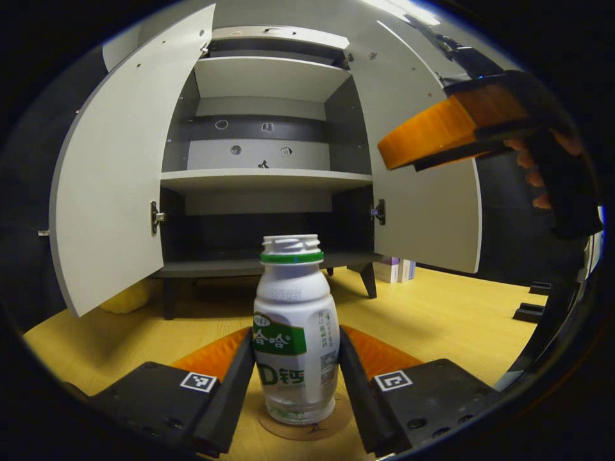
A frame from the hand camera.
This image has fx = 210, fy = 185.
**Taking depth into account, what's the distance between the yellow wooden table at (449, 314) and the white drink bottle at (296, 334)?**
I get 0.431 m.

**Find the distance between pixel (439, 292) and the camera.**
Roughly 0.469 m.

**Farther one, the white drink bottle at (296, 334) or the grey cabinet at (270, 179)?**
Probably the grey cabinet.

**Which one's nearer, the yellow wooden table at (449, 314) or pixel (464, 240)?**
Pixel (464, 240), I think.

**Could you figure out which of pixel (378, 366) and pixel (373, 118) is farther away?**
The more distant is pixel (373, 118).

